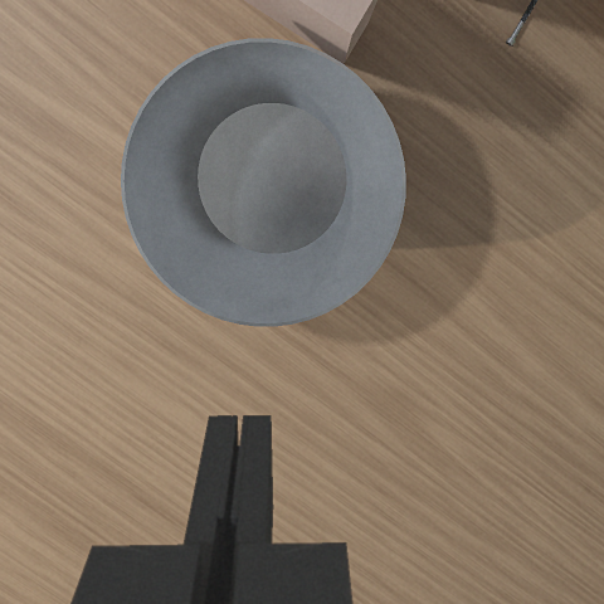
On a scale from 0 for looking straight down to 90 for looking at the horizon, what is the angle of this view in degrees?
14°
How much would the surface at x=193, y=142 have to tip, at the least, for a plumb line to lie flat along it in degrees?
25°
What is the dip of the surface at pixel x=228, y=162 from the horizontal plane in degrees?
0°
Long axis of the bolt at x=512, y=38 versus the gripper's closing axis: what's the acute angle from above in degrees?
61°
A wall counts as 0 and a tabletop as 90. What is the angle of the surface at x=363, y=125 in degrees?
22°
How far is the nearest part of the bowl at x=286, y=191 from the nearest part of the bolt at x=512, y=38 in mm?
89 mm
